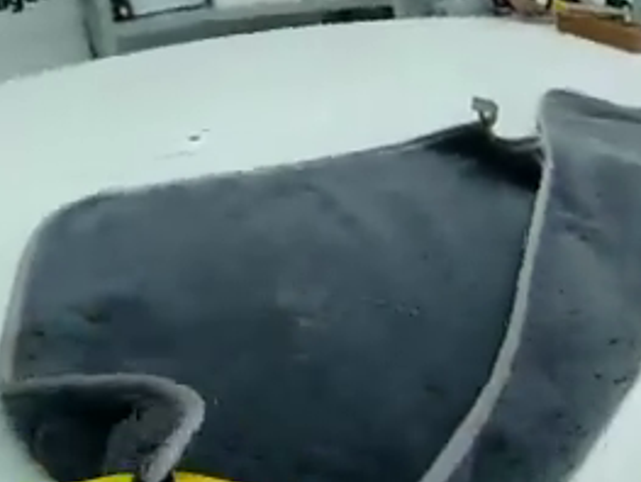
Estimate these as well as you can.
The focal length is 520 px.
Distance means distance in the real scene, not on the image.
The straight-line distance between the point at (495, 361) and the point at (88, 339) is 176 millimeters.
Of the point at (59, 371) and the grey towel at (381, 273), the camera is farther from the grey towel at (381, 273).
The camera depth at the point at (495, 361) is 203 millimeters.
The point at (59, 371) lies at a distance from the grey towel at (381, 273) of about 158 millimeters.
The point at (493, 320) and the point at (176, 268) are 158 millimeters apart.
Of the point at (176, 268) and the point at (388, 122), the camera is farther from the point at (388, 122).
The distance from the camera to the point at (493, 320) is 228 millimeters.
